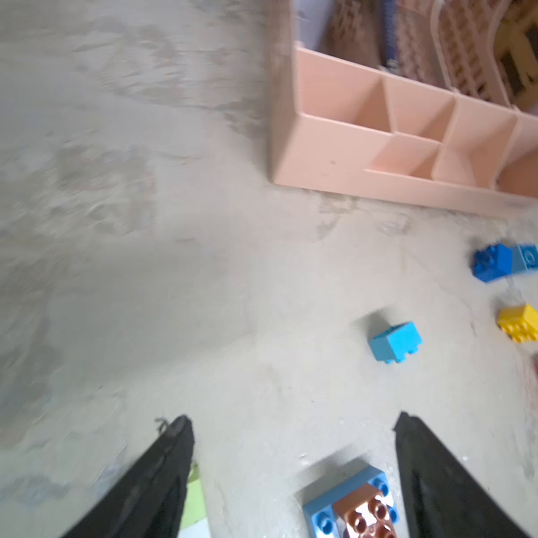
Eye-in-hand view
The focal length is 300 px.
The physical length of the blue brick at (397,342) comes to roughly 0.041 m.
